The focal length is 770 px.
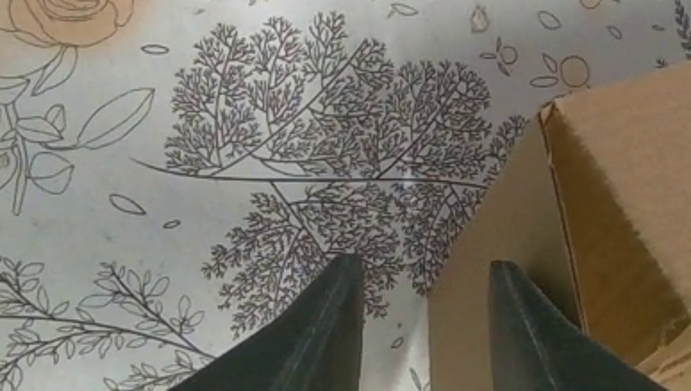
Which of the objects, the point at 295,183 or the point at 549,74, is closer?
the point at 295,183

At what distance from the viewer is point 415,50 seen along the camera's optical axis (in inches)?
8.30

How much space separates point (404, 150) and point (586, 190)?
0.081m

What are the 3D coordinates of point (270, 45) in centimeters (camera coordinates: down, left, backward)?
(-3.8, 1.8, -19.7)

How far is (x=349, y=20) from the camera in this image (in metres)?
0.203

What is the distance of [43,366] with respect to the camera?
185 millimetres

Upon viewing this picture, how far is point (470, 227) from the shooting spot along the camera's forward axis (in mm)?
183

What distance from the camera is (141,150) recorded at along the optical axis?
0.189 m

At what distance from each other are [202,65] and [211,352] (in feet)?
0.235

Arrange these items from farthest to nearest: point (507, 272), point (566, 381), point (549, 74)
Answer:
point (549, 74)
point (507, 272)
point (566, 381)

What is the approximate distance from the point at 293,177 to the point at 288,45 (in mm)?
34

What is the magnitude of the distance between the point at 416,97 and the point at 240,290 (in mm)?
70

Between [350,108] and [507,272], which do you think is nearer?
[507,272]

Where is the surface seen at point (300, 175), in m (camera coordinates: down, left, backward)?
(-0.005, 0.011, -0.203)

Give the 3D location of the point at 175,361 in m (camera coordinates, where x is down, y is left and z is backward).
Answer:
(0.041, 0.041, -0.196)

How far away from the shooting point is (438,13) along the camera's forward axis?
212mm

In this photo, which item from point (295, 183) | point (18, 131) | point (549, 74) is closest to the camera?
point (18, 131)

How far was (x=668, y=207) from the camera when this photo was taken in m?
0.132

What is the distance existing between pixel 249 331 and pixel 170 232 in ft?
0.106

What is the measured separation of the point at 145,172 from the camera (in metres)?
0.189

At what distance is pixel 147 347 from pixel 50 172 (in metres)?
0.047

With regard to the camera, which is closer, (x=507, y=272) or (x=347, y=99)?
(x=507, y=272)

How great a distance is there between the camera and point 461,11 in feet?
0.705
